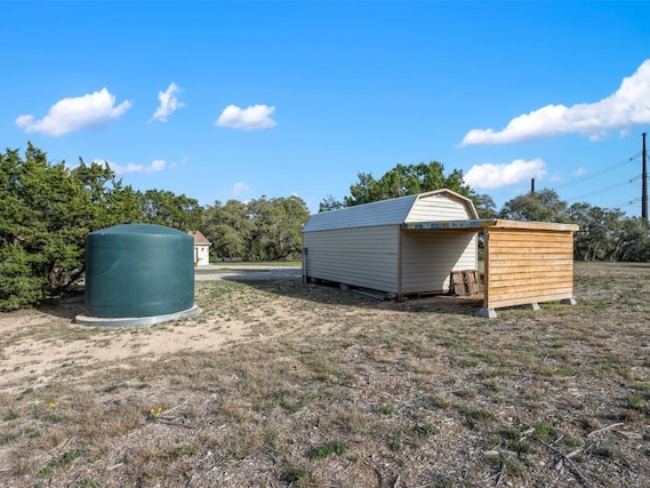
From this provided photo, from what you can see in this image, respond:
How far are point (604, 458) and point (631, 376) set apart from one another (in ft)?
6.99

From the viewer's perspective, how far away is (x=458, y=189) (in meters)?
27.8

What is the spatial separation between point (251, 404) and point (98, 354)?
3.50 meters

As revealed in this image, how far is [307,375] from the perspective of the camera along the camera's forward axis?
16.0ft

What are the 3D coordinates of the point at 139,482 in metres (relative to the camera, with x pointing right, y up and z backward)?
(-1.30, -1.68, -2.73)

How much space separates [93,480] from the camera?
9.01 ft

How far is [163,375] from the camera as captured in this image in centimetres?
500

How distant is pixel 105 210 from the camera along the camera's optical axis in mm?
11694

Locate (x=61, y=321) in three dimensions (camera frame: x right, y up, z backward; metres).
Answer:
(-5.92, -1.75, -8.69)

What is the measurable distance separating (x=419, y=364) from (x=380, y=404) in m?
1.43

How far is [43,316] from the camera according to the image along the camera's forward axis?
30.8 feet

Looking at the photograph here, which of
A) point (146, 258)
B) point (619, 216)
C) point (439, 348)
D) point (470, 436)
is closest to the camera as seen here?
point (470, 436)

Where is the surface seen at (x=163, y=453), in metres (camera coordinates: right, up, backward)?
(-1.29, -1.67, -3.10)

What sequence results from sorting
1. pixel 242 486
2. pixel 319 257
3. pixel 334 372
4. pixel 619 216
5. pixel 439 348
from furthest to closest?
pixel 619 216
pixel 319 257
pixel 439 348
pixel 334 372
pixel 242 486

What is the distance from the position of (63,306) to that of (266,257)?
3284 centimetres

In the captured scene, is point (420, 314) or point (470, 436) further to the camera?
point (420, 314)

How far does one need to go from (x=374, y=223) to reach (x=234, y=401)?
8735 mm

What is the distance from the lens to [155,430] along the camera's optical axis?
3.50 meters

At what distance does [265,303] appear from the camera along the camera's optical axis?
35.7ft

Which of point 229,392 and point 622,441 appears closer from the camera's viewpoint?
point 622,441

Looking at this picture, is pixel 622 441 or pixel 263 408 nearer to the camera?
pixel 622 441

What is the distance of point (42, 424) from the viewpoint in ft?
11.9

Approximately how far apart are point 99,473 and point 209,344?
3829mm
